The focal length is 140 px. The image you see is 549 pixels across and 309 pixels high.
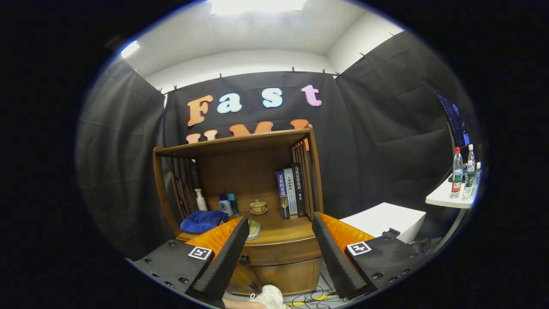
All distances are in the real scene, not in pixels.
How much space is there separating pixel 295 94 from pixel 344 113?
1.870 feet

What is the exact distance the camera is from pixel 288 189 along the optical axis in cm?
58.5

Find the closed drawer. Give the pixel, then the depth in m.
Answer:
[281, 253], 0.388 m

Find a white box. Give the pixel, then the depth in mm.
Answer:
(386,219), 515 mm

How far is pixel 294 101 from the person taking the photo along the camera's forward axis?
1.26 metres

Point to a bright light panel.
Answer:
[257,5]

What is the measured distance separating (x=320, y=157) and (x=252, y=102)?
85.9 cm

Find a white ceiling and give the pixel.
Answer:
(266, 32)

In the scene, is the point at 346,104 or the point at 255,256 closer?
the point at 255,256

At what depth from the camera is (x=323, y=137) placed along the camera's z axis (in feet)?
4.08

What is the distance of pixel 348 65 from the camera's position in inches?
49.46

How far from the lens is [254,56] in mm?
1387

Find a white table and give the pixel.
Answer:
(446, 198)

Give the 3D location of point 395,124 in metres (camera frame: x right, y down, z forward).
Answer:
(0.981, -0.343, 0.838)

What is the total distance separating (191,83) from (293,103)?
1.30 metres

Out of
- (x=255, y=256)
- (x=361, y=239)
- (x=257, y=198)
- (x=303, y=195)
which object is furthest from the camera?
(x=257, y=198)

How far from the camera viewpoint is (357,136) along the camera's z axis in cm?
124.8

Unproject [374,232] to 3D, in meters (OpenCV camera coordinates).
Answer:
(0.441, 0.383, 0.450)

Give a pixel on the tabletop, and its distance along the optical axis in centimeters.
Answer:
(283, 229), 48.8 centimeters

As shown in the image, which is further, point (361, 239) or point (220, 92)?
point (220, 92)

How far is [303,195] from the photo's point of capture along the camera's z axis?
0.59 meters

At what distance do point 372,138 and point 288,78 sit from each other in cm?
112.3

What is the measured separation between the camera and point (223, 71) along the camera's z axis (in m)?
1.30
